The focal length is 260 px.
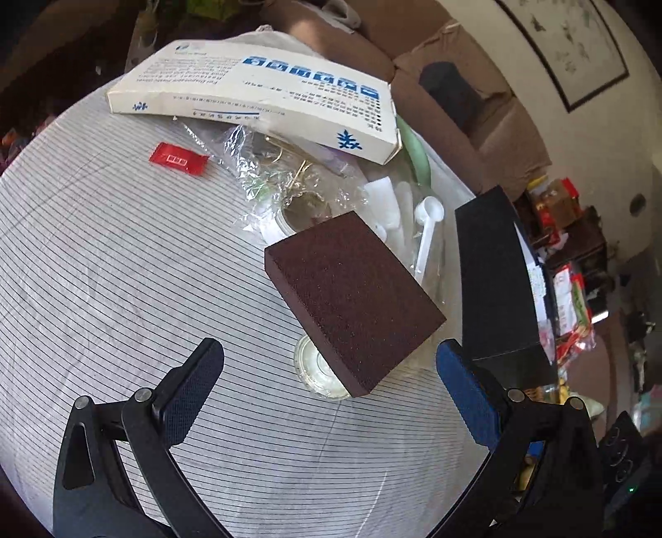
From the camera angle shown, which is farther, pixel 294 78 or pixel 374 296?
pixel 294 78

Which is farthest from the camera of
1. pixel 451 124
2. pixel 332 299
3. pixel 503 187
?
pixel 503 187

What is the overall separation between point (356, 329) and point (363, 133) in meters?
0.138

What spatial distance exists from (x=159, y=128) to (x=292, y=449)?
275 millimetres

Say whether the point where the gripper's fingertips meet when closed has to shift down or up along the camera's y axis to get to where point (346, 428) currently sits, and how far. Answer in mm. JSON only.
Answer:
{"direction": "down", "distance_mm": 92}

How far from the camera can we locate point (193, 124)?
0.599 feet

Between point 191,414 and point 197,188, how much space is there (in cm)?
15.8

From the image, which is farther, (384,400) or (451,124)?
(451,124)

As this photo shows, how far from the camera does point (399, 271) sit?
0.149 meters

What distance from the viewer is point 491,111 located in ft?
3.706

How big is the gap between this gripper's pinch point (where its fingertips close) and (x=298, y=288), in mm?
28

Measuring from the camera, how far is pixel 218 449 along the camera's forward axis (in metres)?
0.115

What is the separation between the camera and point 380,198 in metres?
0.202

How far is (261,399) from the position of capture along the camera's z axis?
146 mm

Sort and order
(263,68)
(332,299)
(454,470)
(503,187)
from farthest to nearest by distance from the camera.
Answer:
(503,187) → (454,470) → (263,68) → (332,299)

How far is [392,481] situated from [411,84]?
1.263 m

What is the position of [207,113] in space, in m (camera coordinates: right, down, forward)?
(-0.092, -0.117, 0.152)

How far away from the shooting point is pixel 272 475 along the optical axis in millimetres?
125

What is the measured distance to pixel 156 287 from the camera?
131 mm

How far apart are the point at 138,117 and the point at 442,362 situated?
286mm

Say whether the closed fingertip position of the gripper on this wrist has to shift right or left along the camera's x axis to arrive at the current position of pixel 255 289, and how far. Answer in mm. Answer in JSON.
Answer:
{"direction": "left", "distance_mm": 51}

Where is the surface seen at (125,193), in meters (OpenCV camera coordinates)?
(-0.143, -0.052, 0.132)

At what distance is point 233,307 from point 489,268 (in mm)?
366

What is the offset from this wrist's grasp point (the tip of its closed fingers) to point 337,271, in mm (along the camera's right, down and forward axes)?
(5, -32, 10)

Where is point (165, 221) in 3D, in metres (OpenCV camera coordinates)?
(-0.112, -0.031, 0.147)

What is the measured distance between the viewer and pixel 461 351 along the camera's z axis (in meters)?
0.094

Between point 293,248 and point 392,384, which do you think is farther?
point 392,384
